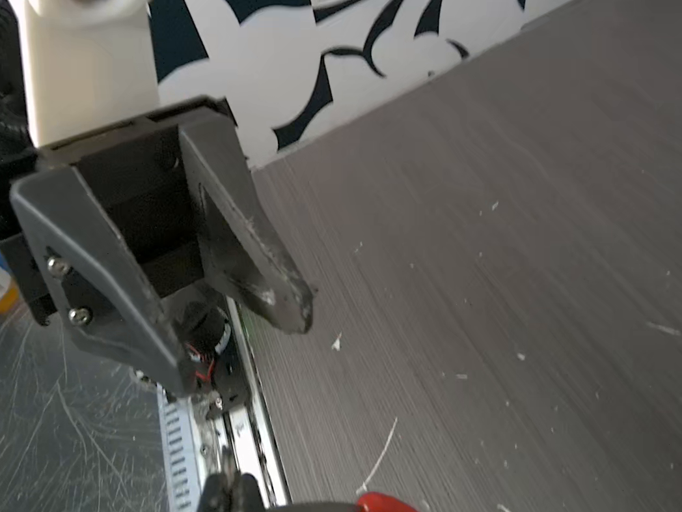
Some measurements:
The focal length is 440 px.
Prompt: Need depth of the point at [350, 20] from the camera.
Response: About 683 millimetres

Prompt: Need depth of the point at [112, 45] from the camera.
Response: About 131 millimetres

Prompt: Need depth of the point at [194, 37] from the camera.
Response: About 590 millimetres

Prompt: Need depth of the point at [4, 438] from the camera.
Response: About 511 millimetres

